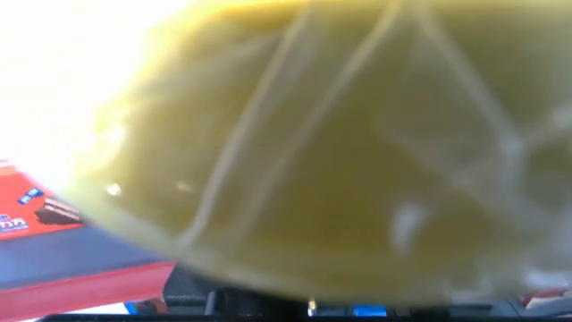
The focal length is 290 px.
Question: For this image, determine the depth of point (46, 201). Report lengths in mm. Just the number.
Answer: 316

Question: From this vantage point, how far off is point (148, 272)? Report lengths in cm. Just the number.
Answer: 30.0

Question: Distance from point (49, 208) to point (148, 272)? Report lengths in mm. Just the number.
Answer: 141

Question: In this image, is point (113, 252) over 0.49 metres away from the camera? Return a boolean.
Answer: False

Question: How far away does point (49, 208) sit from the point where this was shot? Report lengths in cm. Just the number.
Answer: 32.6

